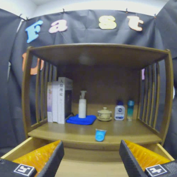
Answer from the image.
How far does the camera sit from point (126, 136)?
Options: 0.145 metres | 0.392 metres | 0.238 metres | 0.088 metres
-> 0.392 metres
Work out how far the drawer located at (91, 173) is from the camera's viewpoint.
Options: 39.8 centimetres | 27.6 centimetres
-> 27.6 centimetres
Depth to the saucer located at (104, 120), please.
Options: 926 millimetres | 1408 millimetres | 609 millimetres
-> 609 millimetres
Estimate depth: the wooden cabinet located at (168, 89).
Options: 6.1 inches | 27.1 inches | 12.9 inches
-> 12.9 inches
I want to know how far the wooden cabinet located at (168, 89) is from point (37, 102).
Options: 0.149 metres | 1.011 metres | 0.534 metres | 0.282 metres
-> 0.534 metres
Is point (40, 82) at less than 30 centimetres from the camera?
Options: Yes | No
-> No
